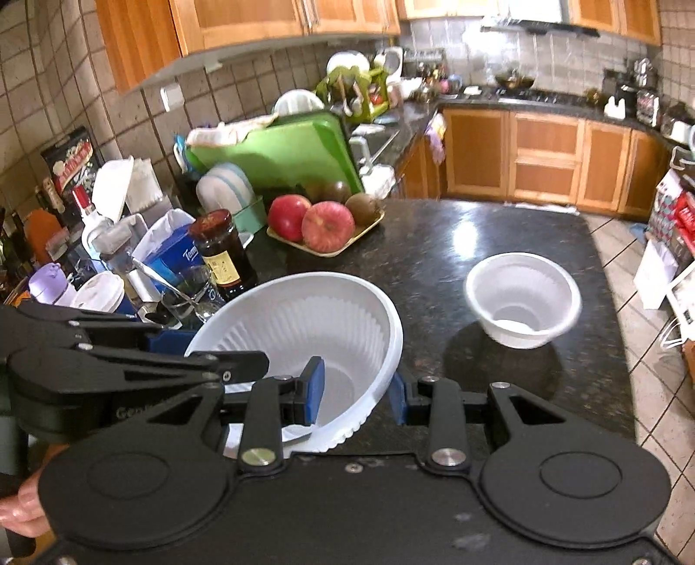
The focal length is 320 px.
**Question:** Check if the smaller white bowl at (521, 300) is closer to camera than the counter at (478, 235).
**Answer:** Yes

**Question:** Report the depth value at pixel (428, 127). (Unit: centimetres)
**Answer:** That's 175.8 cm.

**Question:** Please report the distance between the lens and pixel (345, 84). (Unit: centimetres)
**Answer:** Its depth is about 162.5 cm.

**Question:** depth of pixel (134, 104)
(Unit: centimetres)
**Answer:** Close to 73.1 cm.

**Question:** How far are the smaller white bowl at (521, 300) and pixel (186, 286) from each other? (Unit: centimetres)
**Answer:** Around 46.1 cm, point to point.

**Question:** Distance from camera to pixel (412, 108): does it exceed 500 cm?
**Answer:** No

